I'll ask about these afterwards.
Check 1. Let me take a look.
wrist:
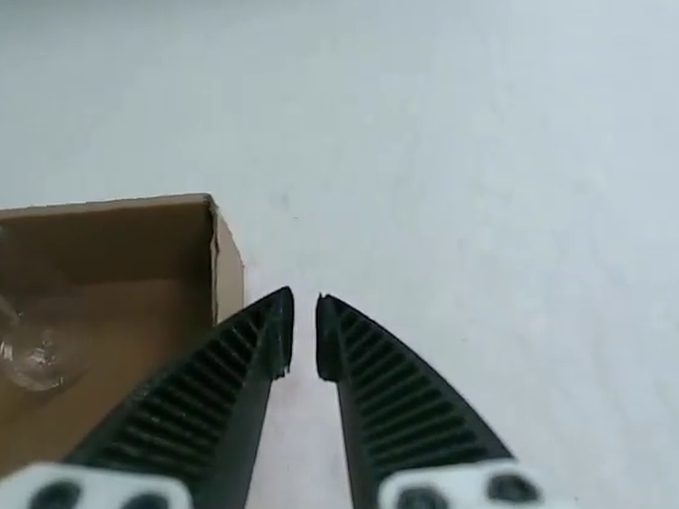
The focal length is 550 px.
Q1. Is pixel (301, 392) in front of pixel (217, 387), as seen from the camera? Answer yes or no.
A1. no

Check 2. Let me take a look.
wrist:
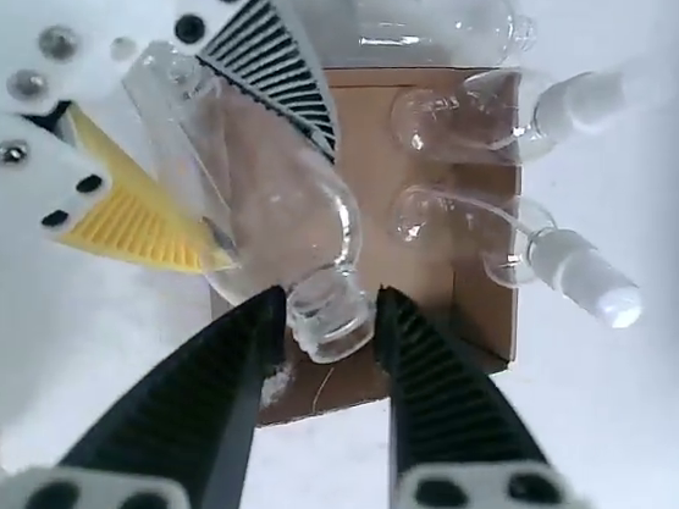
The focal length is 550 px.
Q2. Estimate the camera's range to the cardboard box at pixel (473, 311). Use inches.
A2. 13.5

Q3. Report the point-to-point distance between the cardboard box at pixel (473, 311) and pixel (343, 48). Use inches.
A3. 6.8

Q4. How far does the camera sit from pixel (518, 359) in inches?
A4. 14.9

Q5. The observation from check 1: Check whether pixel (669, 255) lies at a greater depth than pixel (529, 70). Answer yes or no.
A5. no

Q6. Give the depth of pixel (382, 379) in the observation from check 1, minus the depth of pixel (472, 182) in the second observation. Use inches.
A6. -9.4

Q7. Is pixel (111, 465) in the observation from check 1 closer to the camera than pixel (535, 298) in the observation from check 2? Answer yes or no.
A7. yes

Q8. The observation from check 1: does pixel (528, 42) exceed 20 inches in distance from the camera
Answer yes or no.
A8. no

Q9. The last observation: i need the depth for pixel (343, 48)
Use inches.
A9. 11.8

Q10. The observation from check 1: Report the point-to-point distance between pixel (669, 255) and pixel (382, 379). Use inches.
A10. 6.6

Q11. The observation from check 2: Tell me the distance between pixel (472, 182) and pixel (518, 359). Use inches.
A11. 4.9

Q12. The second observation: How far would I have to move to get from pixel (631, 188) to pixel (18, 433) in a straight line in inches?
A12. 16.2

